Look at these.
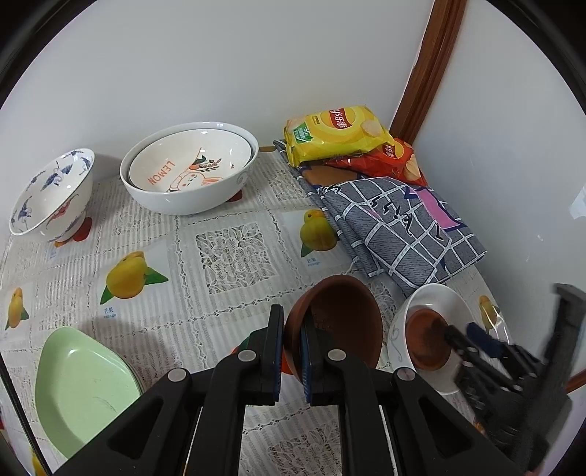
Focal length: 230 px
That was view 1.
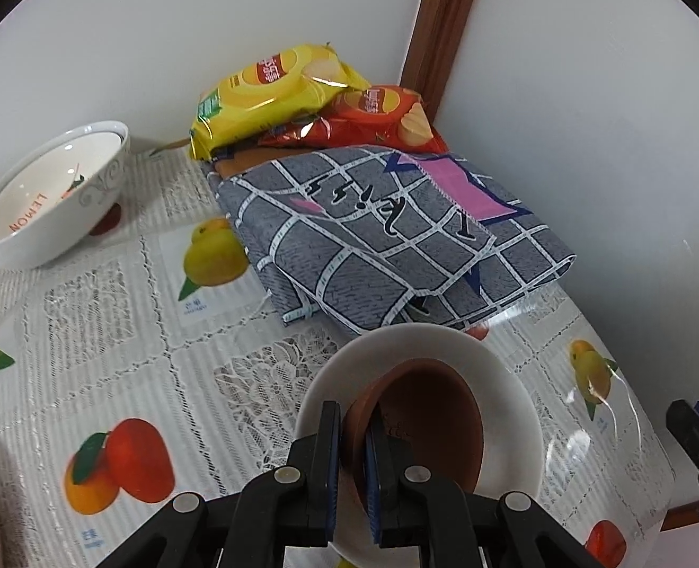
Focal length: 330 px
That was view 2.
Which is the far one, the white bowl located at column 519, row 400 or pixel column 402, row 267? Pixel column 402, row 267.
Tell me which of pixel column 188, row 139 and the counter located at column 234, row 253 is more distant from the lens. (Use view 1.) Pixel column 188, row 139.
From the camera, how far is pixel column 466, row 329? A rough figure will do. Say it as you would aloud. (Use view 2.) Twenty-three centimetres.
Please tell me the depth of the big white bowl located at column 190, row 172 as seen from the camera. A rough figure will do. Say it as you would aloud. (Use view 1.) Thirty-one centimetres.
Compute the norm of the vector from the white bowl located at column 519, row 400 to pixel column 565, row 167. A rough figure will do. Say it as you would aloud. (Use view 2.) Thirty-six centimetres.
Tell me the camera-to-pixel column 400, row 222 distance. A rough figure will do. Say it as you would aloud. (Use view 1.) Thirty centimetres.
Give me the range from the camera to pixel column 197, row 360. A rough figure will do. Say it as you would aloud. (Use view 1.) Eighteen centimetres.
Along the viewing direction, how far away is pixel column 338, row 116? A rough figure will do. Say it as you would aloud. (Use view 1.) Thirty-three centimetres.
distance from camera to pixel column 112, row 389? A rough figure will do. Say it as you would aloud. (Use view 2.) Sixteen centimetres.
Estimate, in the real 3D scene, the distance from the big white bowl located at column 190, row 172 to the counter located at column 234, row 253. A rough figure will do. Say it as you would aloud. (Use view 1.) Sixteen centimetres.
